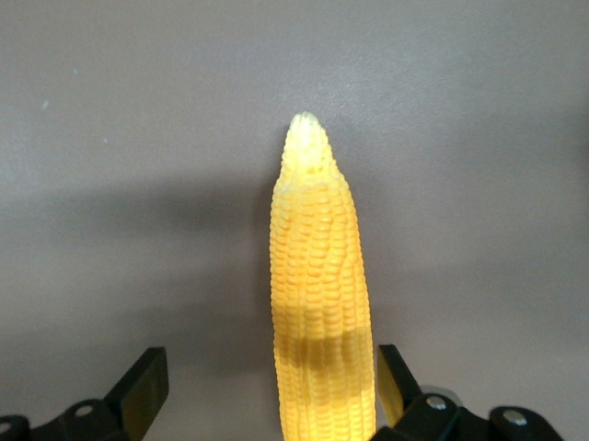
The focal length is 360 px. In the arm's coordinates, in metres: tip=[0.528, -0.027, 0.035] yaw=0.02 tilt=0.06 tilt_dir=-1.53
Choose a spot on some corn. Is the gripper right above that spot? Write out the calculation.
Corn: at (324, 360)
Going straight down, the gripper lands at: (274, 341)
Offset right in the image ≈ 0.024 m
Offset up in the image ≈ -0.004 m
Image right, in the arm's axes = (cos(yaw), sin(yaw)) = (cos(0.02), sin(0.02)) = (1.000, 0.020)
Image up, in the arm's axes = (-sin(yaw), cos(yaw)) = (-0.020, 1.000)
Move = offset right * image right + offset up * image up = 0.024 * (1.000, 0.020) + (-0.004) * (-0.020, 1.000) = (0.024, -0.004) m
Target = tip + move = (0.528, -0.027) + (0.024, -0.004) = (0.552, -0.031) m
Distance to move = sqrt(0.024^2 + (-0.004)^2) = 0.024 m
Lined up (within 0.02 m)? 0.024 >= 0.02, so no
